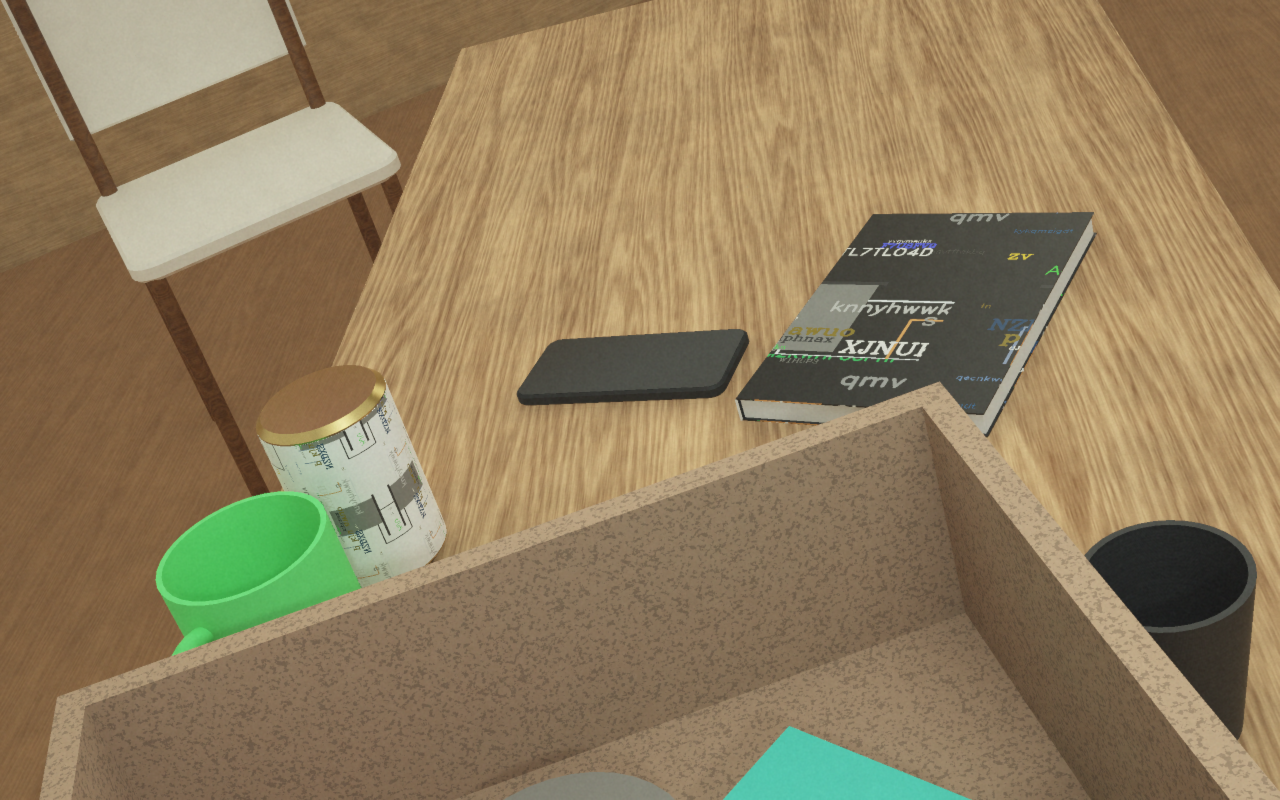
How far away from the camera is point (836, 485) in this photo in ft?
2.234

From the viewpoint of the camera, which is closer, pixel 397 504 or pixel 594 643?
pixel 594 643

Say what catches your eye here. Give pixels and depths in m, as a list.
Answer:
- can [355,468]: 0.834 m
- phone [635,368]: 0.993 m

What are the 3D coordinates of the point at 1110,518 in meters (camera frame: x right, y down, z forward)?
(0.229, 0.058, 0.763)

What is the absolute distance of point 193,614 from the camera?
0.740 meters

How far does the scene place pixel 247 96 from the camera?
3.920m

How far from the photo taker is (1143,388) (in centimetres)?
84.5

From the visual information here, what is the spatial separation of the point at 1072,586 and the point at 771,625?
7.31 inches

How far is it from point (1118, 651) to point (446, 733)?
31.0 cm

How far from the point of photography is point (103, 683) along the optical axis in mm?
662

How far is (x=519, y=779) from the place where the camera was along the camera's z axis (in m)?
0.717

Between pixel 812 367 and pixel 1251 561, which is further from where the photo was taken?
pixel 812 367

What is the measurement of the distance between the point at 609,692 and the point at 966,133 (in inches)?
24.61

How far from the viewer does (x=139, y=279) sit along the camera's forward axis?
7.605ft

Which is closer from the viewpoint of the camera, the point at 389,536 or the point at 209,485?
the point at 389,536

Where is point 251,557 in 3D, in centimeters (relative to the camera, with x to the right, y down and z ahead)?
(-20.3, 8.2, 82.0)

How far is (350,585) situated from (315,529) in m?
0.042

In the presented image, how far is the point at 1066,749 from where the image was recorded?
63.1cm
